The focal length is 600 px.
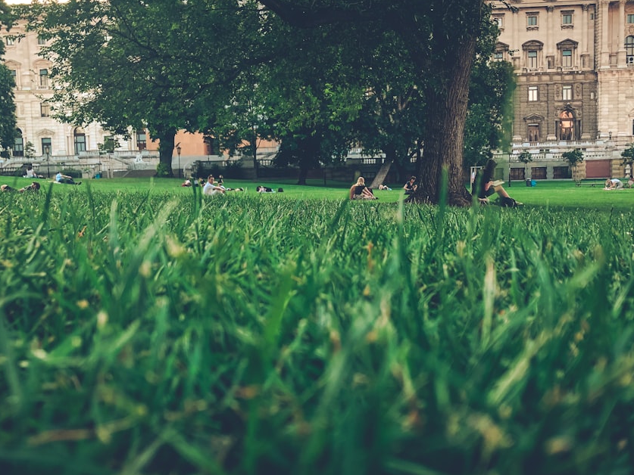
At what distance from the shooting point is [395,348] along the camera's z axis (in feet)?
2.61

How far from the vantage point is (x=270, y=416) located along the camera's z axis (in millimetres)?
680

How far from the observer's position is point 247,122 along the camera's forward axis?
40.5 m

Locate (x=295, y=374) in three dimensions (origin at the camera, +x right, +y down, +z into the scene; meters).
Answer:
(-0.03, 0.21, 0.93)

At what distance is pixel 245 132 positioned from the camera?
41.1 meters

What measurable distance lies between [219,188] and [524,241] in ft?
67.2

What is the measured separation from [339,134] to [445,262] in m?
42.7

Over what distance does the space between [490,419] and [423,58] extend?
14950 millimetres

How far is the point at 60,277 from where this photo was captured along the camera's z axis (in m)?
1.48

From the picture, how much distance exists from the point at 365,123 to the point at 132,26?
2751 cm

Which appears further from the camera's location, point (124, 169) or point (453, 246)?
point (124, 169)

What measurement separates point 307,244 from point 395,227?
1489 millimetres

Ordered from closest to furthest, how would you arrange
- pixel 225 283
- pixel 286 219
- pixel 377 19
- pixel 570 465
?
pixel 570 465
pixel 225 283
pixel 286 219
pixel 377 19

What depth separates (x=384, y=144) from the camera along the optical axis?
43391 mm

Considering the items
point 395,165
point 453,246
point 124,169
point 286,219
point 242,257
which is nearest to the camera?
point 242,257

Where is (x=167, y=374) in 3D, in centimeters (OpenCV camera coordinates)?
(-20, 18, 80)

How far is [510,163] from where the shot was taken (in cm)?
7488

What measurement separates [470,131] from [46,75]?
98.5ft

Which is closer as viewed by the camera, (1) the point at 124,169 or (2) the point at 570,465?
(2) the point at 570,465

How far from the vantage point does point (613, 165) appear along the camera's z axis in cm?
7680

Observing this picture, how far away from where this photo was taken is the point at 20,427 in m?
0.63

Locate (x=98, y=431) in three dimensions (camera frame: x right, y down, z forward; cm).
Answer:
(-23, 21, 64)

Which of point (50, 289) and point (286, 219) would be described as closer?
point (50, 289)
